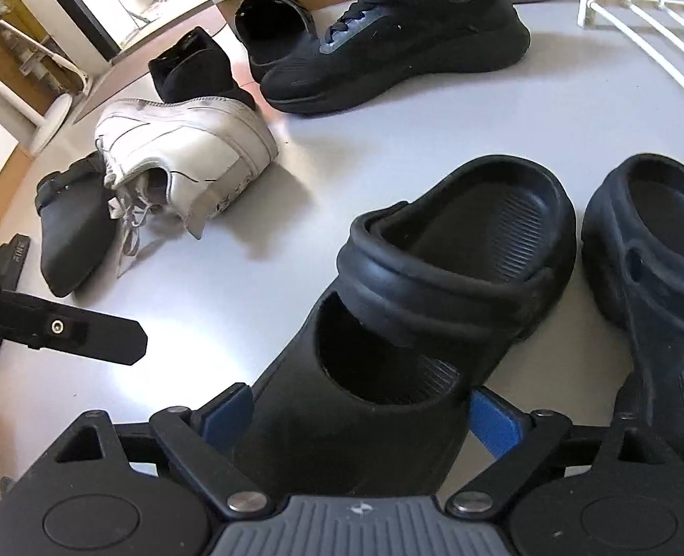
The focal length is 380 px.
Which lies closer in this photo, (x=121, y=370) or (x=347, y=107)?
(x=121, y=370)

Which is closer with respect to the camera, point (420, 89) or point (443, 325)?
point (443, 325)

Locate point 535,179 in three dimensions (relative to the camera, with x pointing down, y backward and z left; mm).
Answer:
(-49, -166, -93)

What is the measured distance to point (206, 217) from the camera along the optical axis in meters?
0.303

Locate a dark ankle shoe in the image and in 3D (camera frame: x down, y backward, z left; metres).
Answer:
(196, 72), at (-0.229, -0.361, 0.164)

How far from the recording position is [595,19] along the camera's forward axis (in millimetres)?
318

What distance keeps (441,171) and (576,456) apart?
251 millimetres

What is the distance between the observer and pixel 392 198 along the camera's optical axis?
0.290 meters

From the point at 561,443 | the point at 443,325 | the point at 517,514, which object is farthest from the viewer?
the point at 443,325

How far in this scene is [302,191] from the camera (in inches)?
12.95

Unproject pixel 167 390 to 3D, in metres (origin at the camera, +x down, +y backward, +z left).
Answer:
(0.091, -0.285, 0.146)

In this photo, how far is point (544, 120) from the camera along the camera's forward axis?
10.92 inches

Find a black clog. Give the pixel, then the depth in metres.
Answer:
[418,310], 0.113 metres

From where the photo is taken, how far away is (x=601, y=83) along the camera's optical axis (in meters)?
0.278

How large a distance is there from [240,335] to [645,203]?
0.284 meters

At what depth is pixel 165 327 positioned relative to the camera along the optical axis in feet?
1.039

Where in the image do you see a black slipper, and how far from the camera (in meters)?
(74,228), 0.375 meters

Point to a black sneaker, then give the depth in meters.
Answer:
(397, 47), 0.309 meters

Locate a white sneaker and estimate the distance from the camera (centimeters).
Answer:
(180, 145), 28.9 centimeters

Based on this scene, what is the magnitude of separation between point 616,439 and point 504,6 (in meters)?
0.383

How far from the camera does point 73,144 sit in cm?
75.5

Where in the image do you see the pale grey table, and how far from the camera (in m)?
[367,135], 0.335 m

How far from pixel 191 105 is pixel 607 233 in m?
0.348
